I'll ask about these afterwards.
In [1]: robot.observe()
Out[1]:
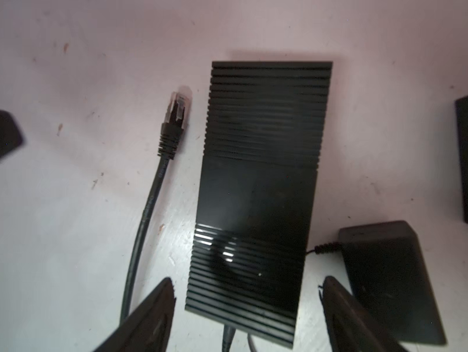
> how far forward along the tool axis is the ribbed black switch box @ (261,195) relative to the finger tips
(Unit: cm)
3.3 centimeters.
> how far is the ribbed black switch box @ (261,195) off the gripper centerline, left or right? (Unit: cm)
1.0 centimeters right.
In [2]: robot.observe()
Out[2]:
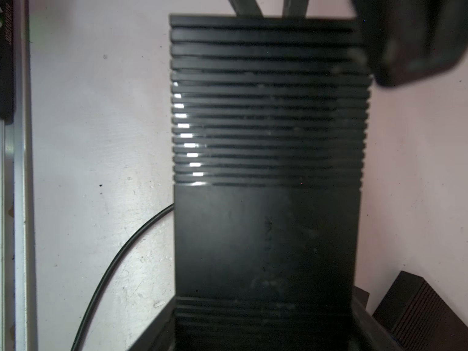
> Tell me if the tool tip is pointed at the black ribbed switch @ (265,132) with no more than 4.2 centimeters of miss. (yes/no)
No.
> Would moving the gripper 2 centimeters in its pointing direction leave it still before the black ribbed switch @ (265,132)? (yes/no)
No.
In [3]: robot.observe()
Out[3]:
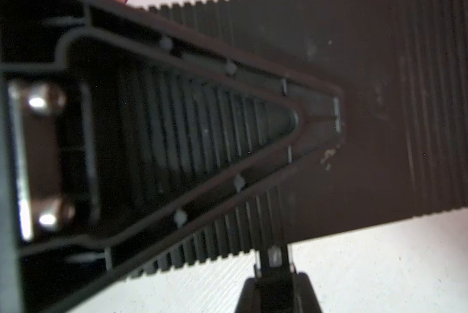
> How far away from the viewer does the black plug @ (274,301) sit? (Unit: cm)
8.8 centimeters.
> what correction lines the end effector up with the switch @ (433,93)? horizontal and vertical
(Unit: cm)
4.7 centimeters right / 5.8 centimeters up.
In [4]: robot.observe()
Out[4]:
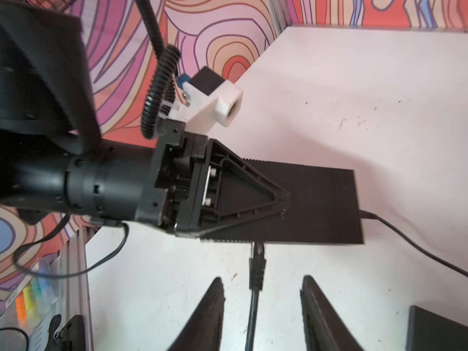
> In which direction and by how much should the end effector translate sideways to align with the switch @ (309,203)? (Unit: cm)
4.4 centimeters right.
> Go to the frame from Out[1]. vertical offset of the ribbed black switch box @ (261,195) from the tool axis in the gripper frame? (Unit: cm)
2.8 centimeters up.
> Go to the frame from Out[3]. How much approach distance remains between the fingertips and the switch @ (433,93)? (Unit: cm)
1.5 centimeters.
